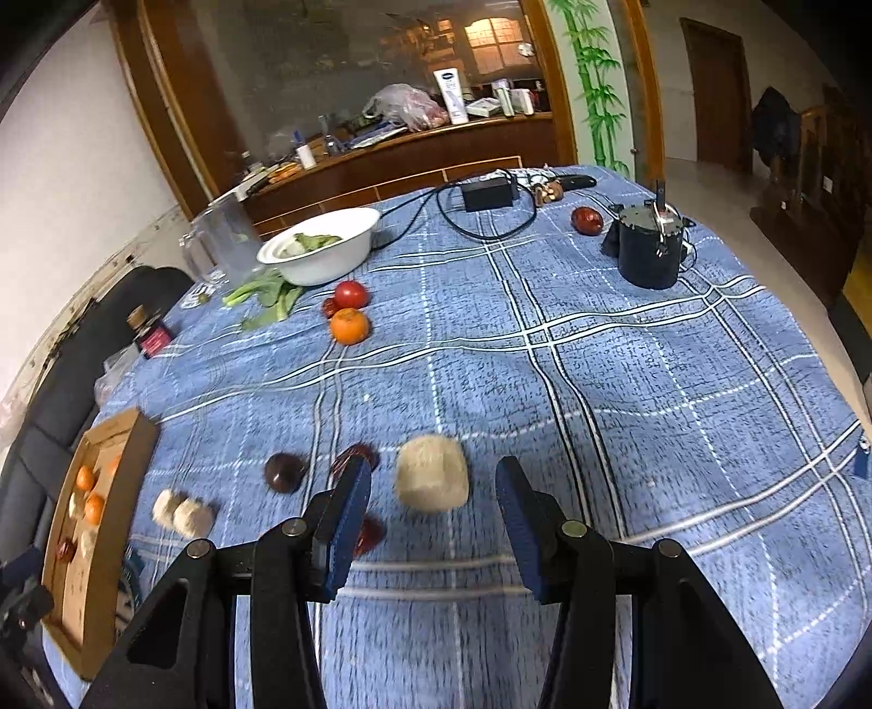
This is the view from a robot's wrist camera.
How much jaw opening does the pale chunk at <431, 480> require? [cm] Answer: 3.5 centimetres
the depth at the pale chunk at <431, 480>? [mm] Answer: 145 millimetres
